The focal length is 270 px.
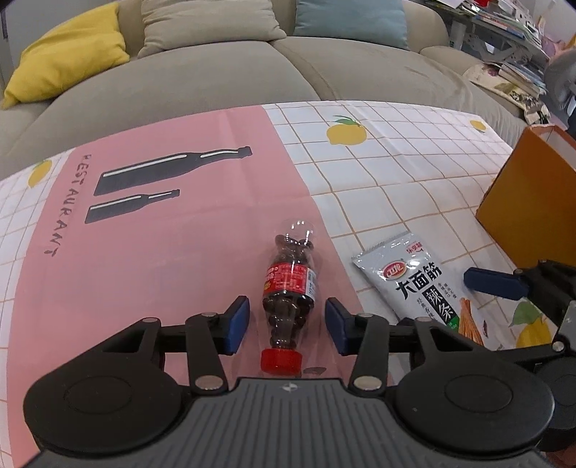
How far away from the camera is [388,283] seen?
0.185m

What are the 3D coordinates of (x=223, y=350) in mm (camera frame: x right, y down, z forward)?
(-26, 46, 98)

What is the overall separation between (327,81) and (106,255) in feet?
1.642

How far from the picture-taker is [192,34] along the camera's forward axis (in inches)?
23.45

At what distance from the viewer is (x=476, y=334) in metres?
0.155

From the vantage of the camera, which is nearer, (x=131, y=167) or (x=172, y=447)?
(x=172, y=447)

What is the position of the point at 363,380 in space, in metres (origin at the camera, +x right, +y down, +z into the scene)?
(0.019, 0.038, 0.060)

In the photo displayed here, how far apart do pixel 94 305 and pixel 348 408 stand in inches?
7.68

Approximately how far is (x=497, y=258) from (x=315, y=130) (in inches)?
10.22

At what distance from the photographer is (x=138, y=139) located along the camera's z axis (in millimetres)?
308

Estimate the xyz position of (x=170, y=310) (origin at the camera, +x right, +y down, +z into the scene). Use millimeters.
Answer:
(-80, 52, 166)

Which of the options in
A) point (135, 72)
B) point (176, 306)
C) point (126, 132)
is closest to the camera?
point (176, 306)

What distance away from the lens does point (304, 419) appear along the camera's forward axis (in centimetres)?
4.8

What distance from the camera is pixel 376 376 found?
6.1 centimetres

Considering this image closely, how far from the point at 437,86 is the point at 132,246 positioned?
2.372 feet

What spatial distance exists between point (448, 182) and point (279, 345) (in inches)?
10.76

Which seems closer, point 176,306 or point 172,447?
point 172,447

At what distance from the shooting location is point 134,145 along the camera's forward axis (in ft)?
0.978

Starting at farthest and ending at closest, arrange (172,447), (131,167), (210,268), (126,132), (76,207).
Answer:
(126,132)
(131,167)
(76,207)
(210,268)
(172,447)

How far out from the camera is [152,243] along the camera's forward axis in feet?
0.658

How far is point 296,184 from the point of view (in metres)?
0.253

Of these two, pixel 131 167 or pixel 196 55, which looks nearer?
pixel 131 167

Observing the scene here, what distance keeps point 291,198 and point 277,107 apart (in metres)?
0.200
